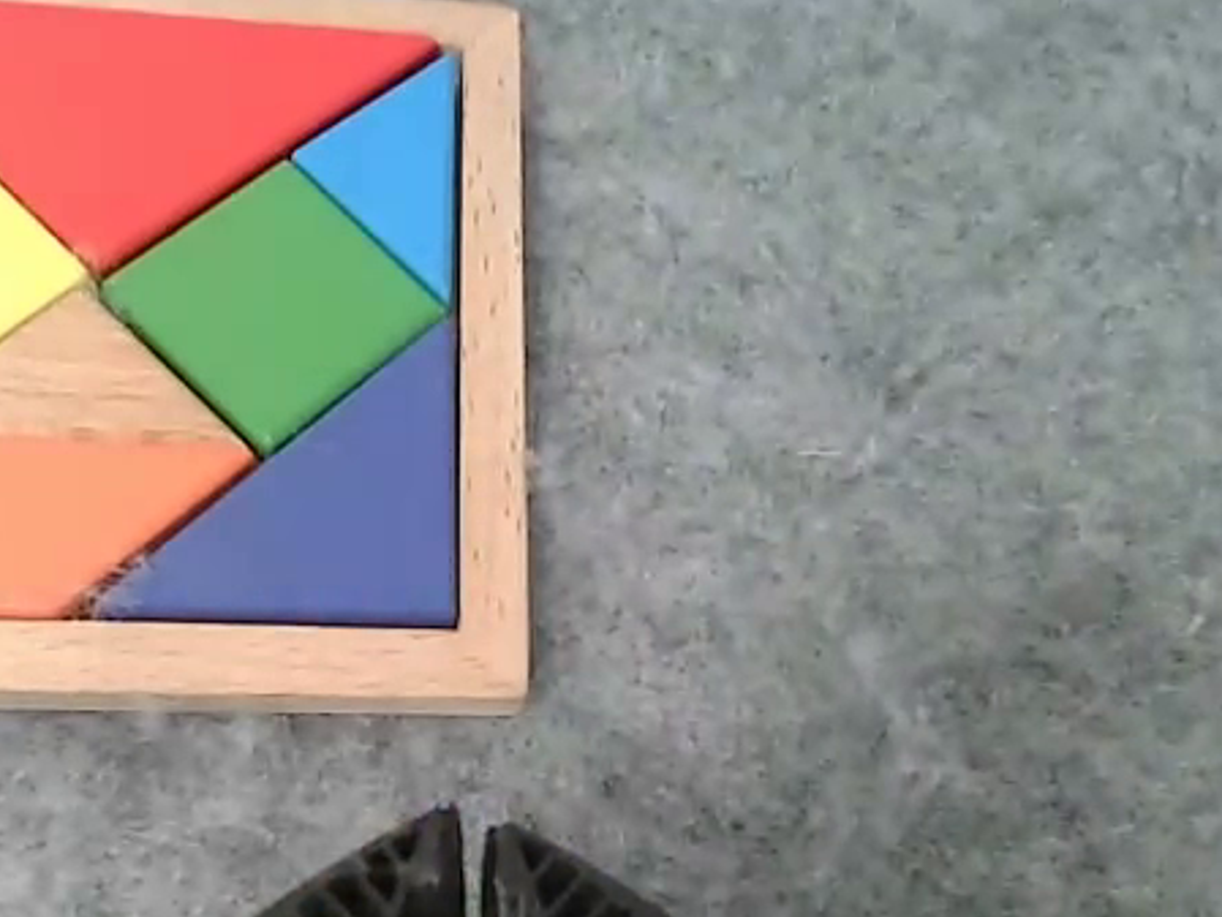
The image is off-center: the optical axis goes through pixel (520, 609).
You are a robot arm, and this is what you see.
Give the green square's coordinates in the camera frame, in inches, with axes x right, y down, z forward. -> (-1.4, -1.8, 7.2)
